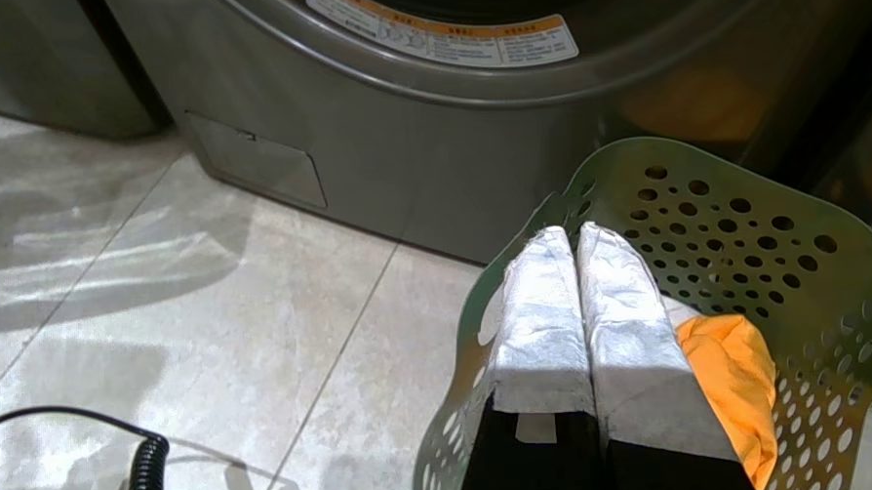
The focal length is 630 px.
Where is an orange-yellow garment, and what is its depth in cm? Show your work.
Location: (721, 340)
Edges: (709, 317), (777, 453)
Size in the image = sqrt((777 - 709)^2 + (453 - 317)^2) = 152 px
Real size ≈ 13.9 cm
Depth = focal length * real size / size in the image = 630 * 13.9 / 152 = 57.6 cm
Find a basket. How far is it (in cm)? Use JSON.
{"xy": [760, 252], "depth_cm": 57.9}
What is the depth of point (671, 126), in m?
0.52
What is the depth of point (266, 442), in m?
0.68
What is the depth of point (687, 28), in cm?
44.7
